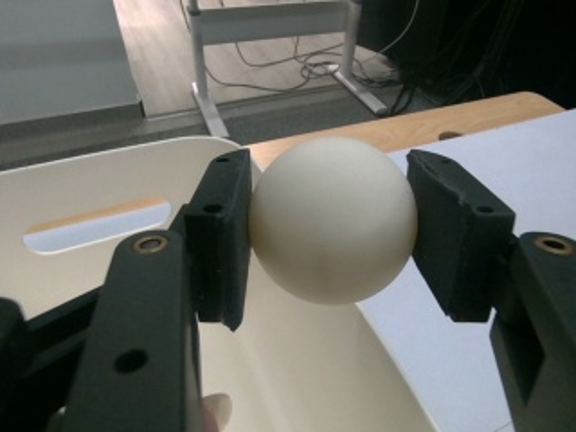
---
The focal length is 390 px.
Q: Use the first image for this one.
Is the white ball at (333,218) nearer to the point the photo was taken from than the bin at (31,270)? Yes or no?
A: Yes.
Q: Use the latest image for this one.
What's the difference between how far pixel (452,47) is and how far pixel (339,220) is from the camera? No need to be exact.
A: 1668 millimeters.
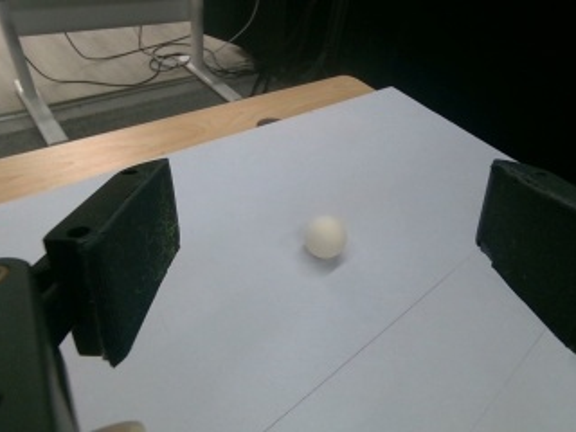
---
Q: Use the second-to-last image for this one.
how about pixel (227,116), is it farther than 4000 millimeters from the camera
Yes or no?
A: No.
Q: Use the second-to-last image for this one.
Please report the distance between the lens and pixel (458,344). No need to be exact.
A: 300 millimeters.
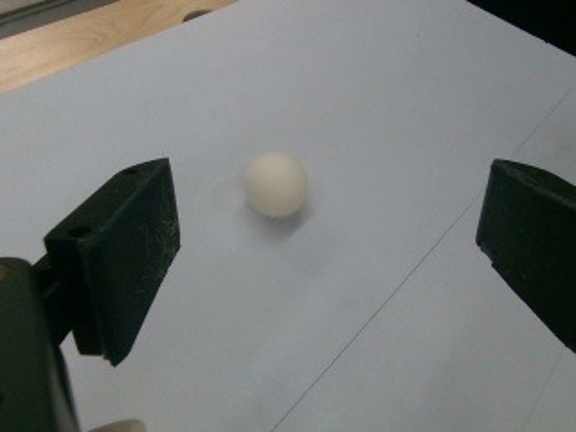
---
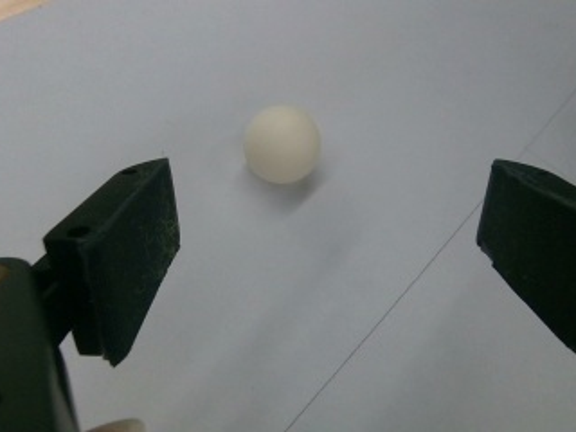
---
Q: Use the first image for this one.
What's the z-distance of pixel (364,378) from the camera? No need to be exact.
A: 163 millimeters.
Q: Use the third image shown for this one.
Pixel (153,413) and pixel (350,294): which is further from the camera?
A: Pixel (350,294).
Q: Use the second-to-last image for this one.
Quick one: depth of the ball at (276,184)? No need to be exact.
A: 227 millimeters.
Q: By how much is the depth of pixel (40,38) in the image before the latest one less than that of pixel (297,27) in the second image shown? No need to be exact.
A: 1476 millimeters.
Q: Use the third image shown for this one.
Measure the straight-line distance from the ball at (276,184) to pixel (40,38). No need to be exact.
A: 306 millimeters.
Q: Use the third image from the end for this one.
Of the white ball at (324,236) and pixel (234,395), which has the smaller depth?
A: Pixel (234,395).
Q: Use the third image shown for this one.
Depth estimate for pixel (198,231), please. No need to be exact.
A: 243 millimeters.
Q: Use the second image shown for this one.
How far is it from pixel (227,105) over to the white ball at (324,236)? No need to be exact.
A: 338 millimeters.
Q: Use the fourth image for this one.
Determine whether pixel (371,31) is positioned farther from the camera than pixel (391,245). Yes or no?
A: Yes.
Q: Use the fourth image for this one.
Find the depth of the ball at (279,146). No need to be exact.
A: 186 millimeters.
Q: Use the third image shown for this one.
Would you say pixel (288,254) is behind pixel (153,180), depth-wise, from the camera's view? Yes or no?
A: Yes.
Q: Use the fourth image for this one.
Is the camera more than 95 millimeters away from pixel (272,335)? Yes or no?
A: Yes.
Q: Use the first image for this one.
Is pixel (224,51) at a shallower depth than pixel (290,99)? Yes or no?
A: No.
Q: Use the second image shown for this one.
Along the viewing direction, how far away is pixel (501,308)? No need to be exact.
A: 360 millimeters.
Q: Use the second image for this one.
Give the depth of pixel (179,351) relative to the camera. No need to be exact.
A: 286 millimeters.
